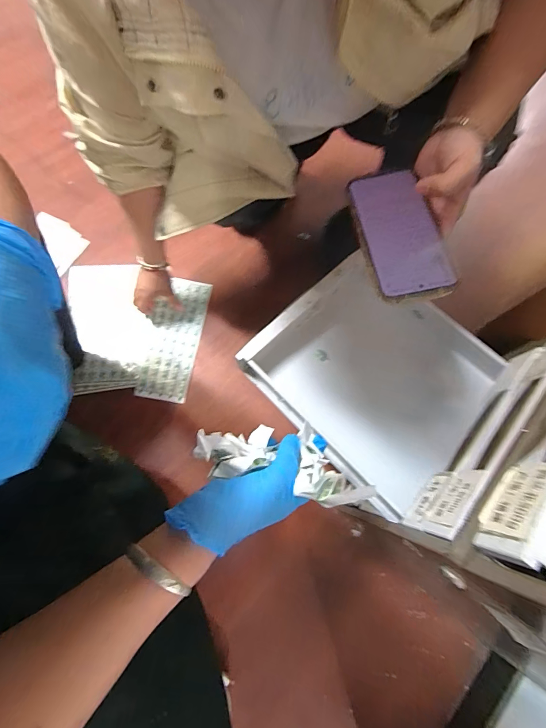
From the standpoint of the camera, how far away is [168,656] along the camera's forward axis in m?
0.32

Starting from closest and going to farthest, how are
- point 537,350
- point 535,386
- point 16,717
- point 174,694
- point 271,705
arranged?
point 16,717 < point 174,694 < point 535,386 < point 537,350 < point 271,705

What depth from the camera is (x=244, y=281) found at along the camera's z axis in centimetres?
80.6

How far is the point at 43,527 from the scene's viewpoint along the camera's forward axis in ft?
1.36

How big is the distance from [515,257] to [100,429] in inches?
42.08

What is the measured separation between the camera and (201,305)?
772mm

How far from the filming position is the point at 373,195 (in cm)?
36.9

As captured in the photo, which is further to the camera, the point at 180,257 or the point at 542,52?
the point at 180,257

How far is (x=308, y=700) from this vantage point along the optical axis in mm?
556

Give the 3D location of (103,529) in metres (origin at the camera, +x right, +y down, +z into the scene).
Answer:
(-0.224, 0.219, 0.444)

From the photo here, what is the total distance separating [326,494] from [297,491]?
29mm

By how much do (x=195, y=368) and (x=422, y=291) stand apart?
1.734 feet

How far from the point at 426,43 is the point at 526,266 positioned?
734 millimetres

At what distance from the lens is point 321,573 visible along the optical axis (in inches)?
25.48

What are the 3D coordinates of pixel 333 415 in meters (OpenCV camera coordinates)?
(0.096, 0.081, 0.533)

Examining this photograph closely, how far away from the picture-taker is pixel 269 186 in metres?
0.46

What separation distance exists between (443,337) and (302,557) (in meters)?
0.49

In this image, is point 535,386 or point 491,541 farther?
point 535,386

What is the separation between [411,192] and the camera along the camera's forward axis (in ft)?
1.18

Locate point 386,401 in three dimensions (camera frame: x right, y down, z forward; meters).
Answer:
(0.175, 0.058, 0.519)

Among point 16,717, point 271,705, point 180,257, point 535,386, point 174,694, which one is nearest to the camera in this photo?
point 16,717

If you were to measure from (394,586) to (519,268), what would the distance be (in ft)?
2.58

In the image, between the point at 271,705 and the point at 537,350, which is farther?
the point at 271,705
